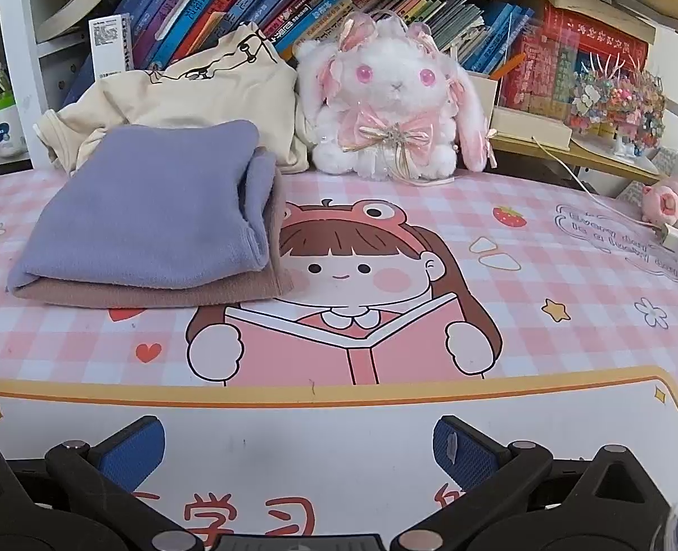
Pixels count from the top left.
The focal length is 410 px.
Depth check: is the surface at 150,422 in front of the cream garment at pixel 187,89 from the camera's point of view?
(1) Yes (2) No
1
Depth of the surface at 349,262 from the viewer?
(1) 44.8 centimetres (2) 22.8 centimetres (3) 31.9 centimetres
3
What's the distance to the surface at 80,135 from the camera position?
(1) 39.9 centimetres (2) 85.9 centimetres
1
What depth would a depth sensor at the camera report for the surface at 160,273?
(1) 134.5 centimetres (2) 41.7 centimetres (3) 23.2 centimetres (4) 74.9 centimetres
3
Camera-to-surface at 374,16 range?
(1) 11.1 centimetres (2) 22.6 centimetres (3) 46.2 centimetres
3
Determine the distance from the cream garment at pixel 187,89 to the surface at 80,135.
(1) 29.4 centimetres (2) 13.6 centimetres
2
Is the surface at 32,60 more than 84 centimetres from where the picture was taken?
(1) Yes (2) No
2
